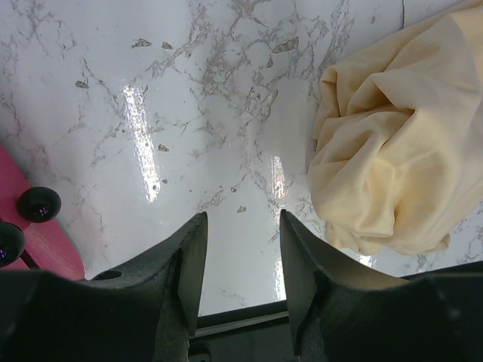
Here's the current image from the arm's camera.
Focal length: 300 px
Position of the black knob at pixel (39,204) w.r.t. the fingertips, camera axes x right, y down, z forward, in cm.
Answer:
(-16.6, -0.1, 8.9)
